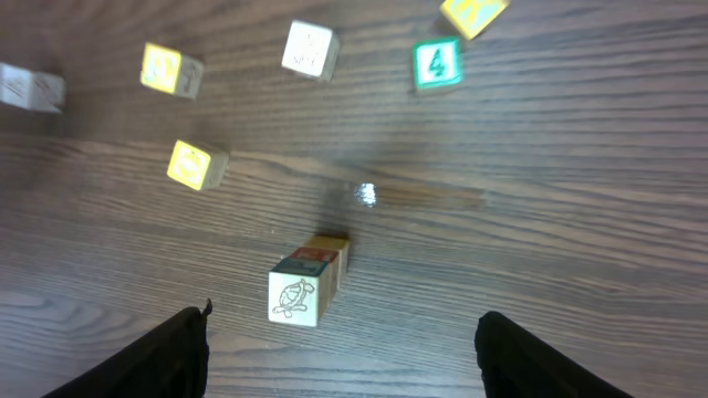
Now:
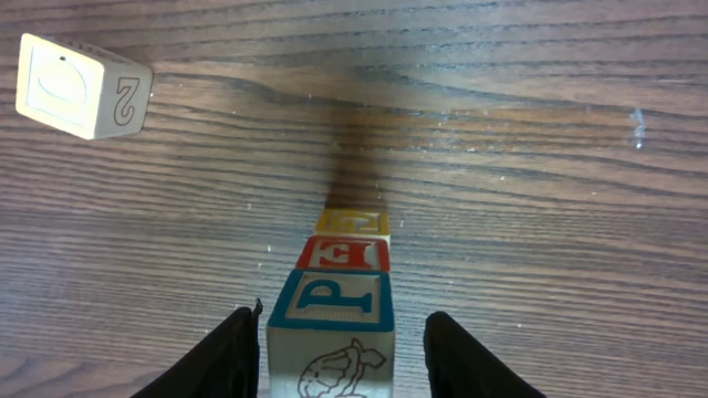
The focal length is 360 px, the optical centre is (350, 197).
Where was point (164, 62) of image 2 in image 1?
[236, 151]
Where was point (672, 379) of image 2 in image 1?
hidden
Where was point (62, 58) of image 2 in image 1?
[192, 152]
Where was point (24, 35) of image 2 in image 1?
[177, 141]
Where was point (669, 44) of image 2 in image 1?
[500, 157]
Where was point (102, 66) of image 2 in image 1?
[209, 156]
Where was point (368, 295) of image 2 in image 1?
[315, 267]
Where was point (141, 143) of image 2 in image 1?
[218, 192]
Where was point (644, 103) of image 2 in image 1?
[490, 187]
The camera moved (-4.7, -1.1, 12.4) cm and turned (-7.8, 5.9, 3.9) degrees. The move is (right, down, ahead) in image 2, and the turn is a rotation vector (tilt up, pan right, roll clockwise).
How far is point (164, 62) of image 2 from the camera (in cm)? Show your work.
Same point in image 1: (236, 151)
Lens distortion: small
With the camera's turn undone = (236, 151) rotated by (7.8, -5.9, -3.9) degrees = (185, 107)
Shift in y = 107 − 62 = 45 px
Pixels from centre = 107 − 197 = -90 px
Depth = (focal length × move down − pixels from centre × move ahead) ÷ shift = (360 × (-1.1) − (-90) × 12.4) ÷ 45 = (-396 − (-1116)) ÷ 45 = 720 ÷ 45 = 16.0 cm
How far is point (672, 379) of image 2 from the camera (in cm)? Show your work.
Same point in image 1: hidden, so can't triangulate
Depth by eye ≈ 18.0 cm
